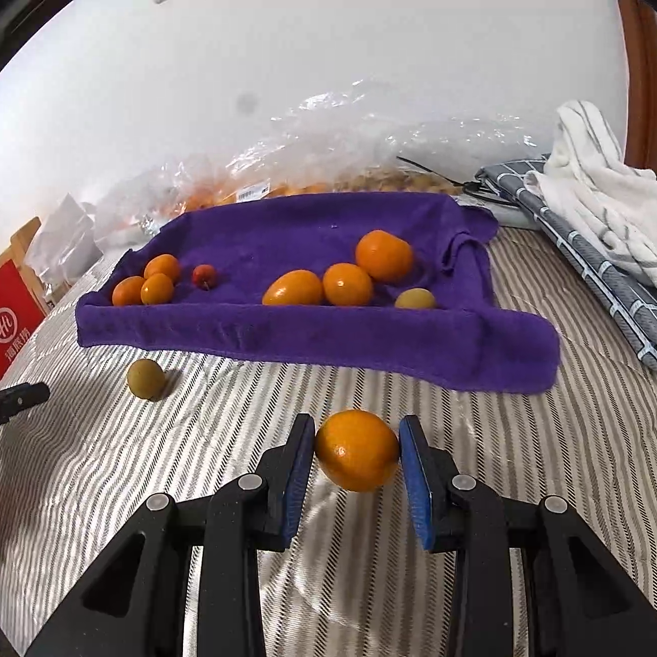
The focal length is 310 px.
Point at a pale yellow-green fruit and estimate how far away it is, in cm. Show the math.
Position in the image: (415, 299)
Edges: (396, 298), (434, 298)
Apparent span = 434 - 396 = 38 px
Real span ≈ 2.3 cm
Depth = focal length · real span / apparent span = 310 · 2.3 / 38 = 18.8 cm
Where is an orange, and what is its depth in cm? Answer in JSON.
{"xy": [357, 450], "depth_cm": 10.4}
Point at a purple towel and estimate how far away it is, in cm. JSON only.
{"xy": [311, 339], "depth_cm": 17.6}
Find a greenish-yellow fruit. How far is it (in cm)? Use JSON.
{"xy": [146, 379], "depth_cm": 16.8}
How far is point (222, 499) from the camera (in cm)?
6.8
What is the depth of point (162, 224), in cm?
36.2
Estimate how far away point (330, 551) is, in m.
0.109
